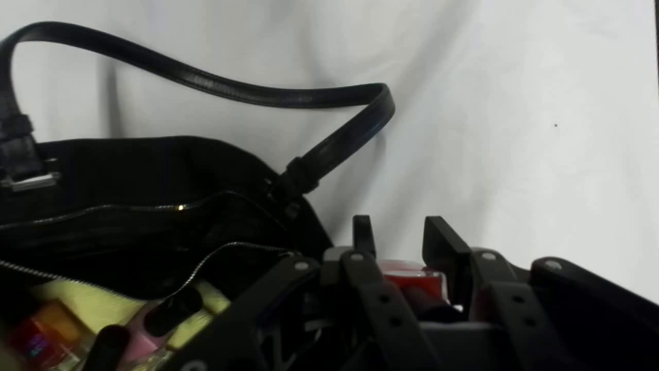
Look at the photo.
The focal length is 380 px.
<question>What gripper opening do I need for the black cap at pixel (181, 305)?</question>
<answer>To grasp the black cap at pixel (181, 305), the gripper must open about 1.7 cm.</answer>
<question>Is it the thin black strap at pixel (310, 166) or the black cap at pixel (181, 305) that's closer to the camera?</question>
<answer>Between the thin black strap at pixel (310, 166) and the black cap at pixel (181, 305), the lens is nearest to the thin black strap.</answer>
